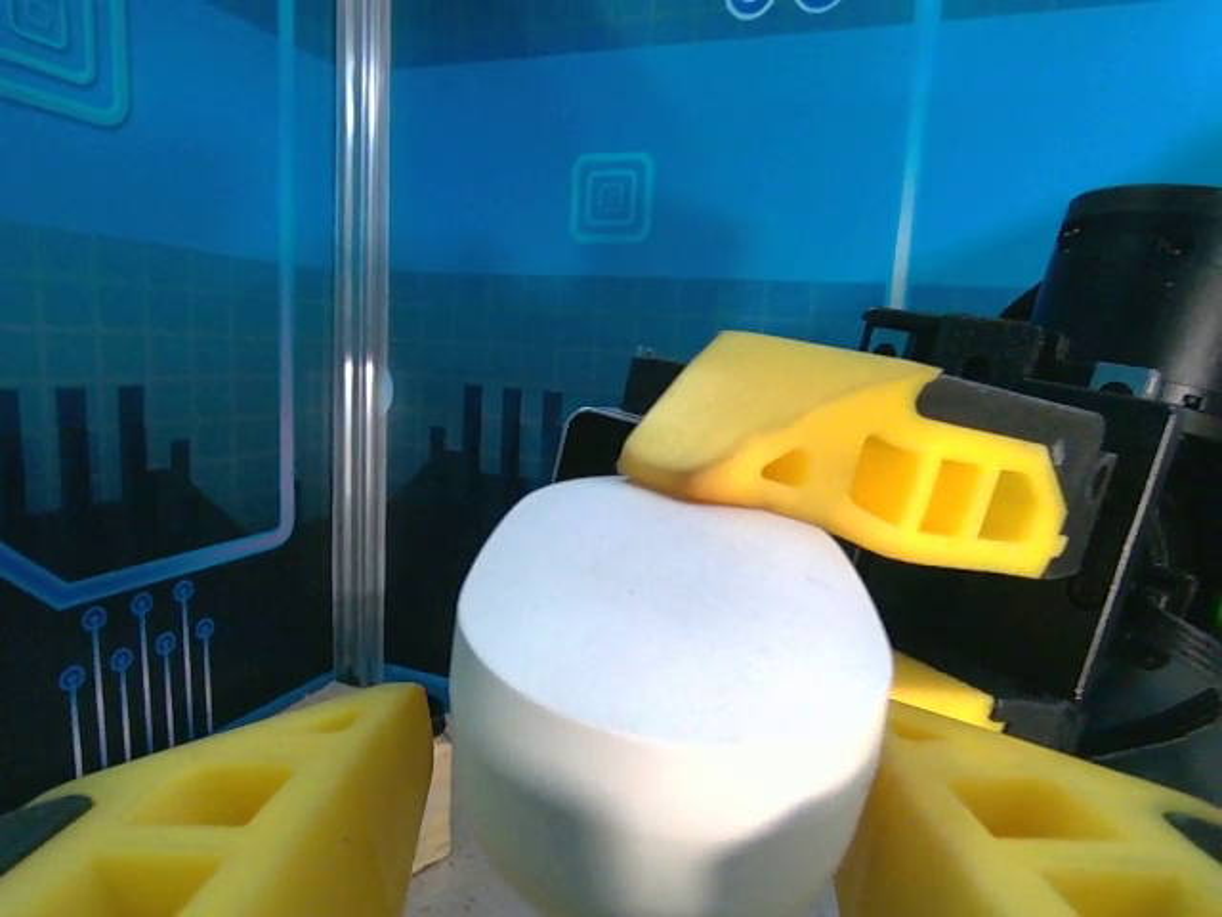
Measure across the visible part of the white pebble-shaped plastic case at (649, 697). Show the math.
Physical span ≈ 3.5 cm
Endpoints: (451, 697), (886, 697)
Span in pixels = 886 - 451 = 435 px
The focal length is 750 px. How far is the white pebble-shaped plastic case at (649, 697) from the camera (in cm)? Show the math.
Distance from the camera = focal length × physical span / span in pixels = 750 × 3.5 / 435 = 6.0 cm
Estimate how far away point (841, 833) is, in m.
0.06
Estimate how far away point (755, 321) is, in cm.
61.9
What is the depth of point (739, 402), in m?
0.09
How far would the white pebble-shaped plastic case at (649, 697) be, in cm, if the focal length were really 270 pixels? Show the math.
Distance from the camera = focal length × physical span / span in pixels = 270 × 3.5 / 435 = 2.2 cm
